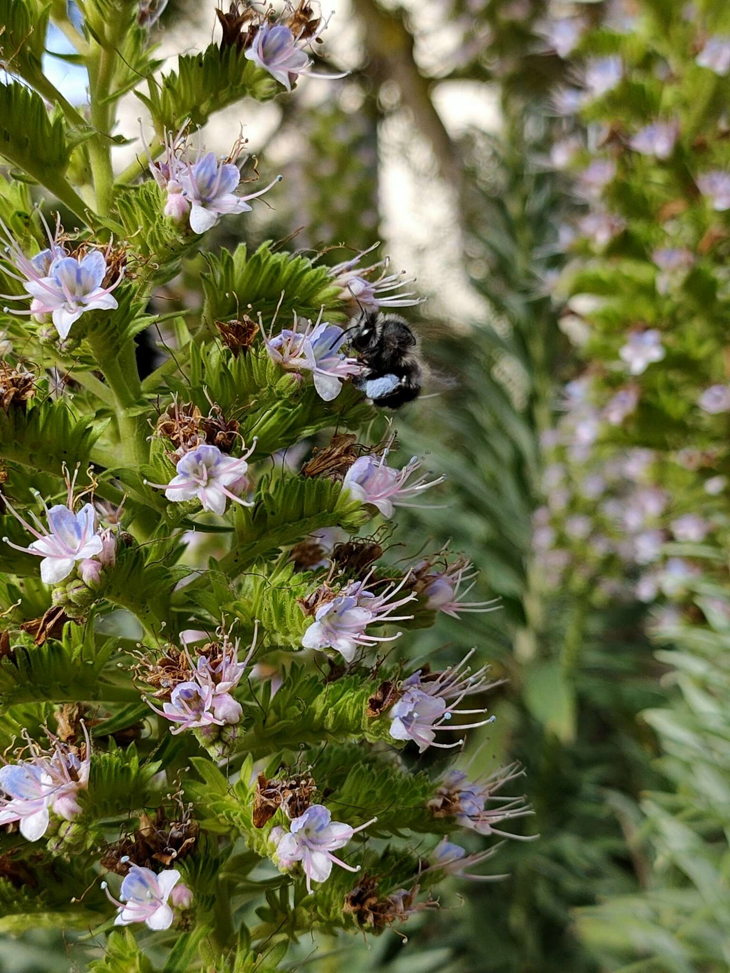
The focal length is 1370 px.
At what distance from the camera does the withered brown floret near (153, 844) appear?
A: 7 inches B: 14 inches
A
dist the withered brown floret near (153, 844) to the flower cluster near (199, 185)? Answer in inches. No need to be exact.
4 inches
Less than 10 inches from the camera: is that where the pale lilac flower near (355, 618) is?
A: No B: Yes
B
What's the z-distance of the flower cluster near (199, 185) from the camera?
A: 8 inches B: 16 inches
A
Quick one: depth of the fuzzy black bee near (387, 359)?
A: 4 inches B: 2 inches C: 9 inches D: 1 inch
C
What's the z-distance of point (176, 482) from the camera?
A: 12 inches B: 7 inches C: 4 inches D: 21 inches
B
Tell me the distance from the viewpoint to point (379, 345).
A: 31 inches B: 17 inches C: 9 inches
C
